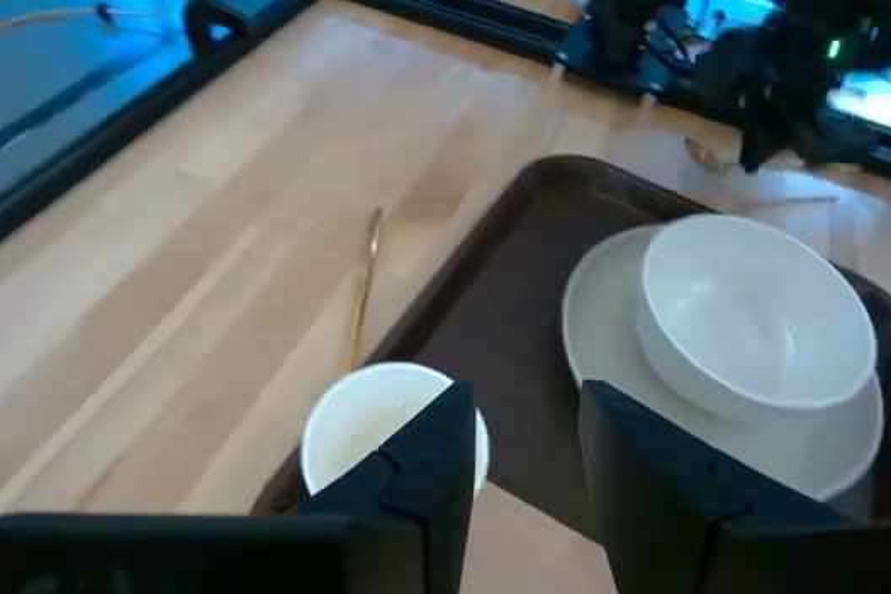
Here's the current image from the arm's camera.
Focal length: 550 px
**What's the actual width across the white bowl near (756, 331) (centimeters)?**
about 15.8 cm

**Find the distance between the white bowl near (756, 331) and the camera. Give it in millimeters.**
about 412 mm

